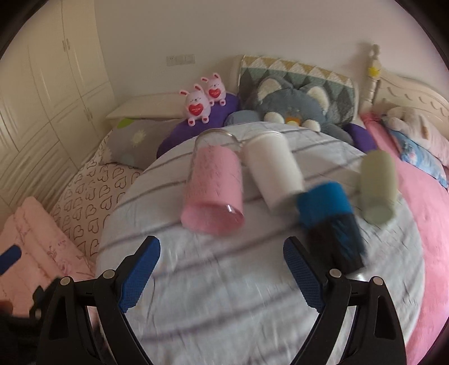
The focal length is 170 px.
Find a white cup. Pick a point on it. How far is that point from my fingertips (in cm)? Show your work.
Where the fingertips would meet: pixel (222, 240), depth ≈ 12.9 cm
White cup: pixel (273, 172), depth ≈ 19.7 cm
Forward = object depth − fingertip depth = 19.7 − 12.9 = 6.8 cm
Right of the fingertips ≈ 6.1 cm
Down from the fingertips ≈ -6.0 cm
Total distance = √(forward² + right² + down²) = √(6.8² + 6.1² + (-6.0)²) = 10.9 cm
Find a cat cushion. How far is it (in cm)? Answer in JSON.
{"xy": [294, 98], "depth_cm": 66.1}
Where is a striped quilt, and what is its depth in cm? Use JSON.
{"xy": [224, 280], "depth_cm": 16.5}
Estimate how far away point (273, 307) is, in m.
0.143
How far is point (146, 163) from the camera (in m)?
0.893
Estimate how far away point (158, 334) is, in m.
0.125
